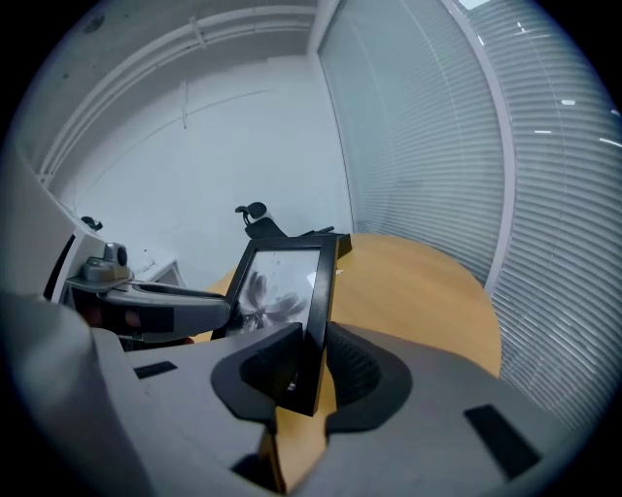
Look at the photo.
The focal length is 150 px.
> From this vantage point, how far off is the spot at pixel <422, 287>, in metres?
0.360
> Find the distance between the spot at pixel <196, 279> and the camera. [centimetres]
150.8
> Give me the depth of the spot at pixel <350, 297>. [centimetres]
39.8
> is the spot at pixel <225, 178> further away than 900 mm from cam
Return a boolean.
True
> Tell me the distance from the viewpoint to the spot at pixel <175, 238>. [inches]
51.8
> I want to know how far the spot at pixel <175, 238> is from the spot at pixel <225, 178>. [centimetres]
91.5
